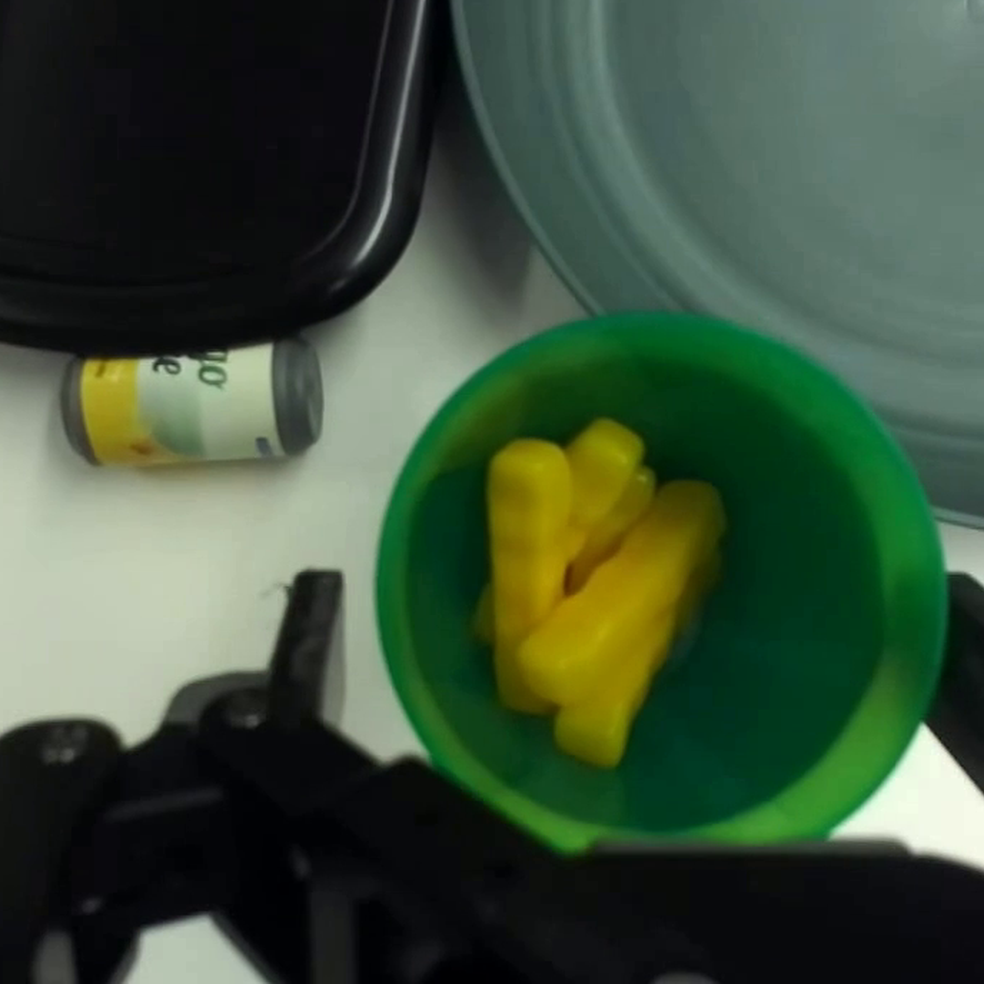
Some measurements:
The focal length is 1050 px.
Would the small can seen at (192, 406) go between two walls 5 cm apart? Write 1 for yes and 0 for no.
1
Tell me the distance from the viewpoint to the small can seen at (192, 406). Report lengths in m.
0.225 m.
